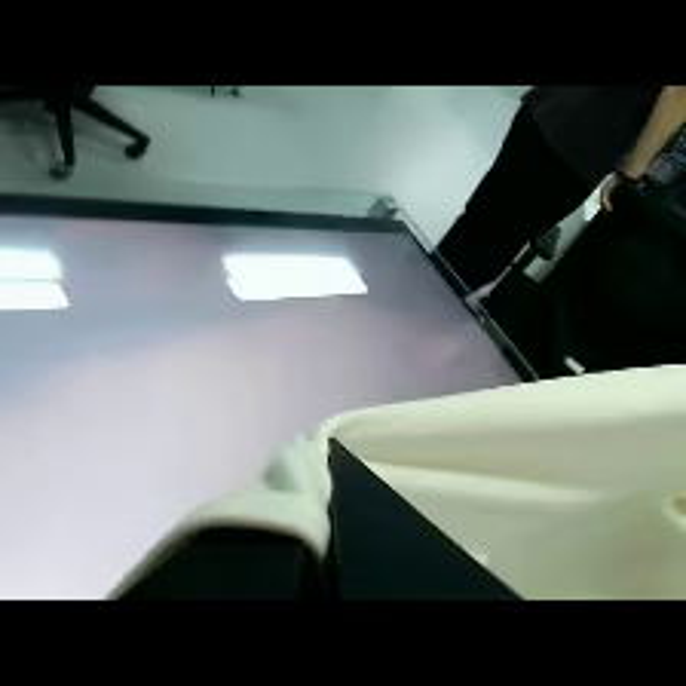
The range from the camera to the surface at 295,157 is 2940 mm.
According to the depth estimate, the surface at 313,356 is 1088 mm from the camera.
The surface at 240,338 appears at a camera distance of 1032 mm.
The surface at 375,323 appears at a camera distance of 1232 mm.
